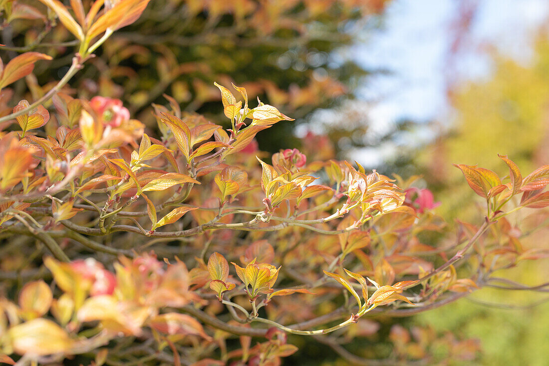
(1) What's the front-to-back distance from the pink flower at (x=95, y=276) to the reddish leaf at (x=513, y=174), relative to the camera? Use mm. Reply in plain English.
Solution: It's 152 mm deeper.
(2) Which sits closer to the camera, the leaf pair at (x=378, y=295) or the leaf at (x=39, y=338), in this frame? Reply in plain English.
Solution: Closer: the leaf
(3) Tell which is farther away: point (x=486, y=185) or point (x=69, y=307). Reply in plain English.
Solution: The farther one is point (x=486, y=185).
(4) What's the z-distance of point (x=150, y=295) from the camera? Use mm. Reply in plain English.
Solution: 340 mm.
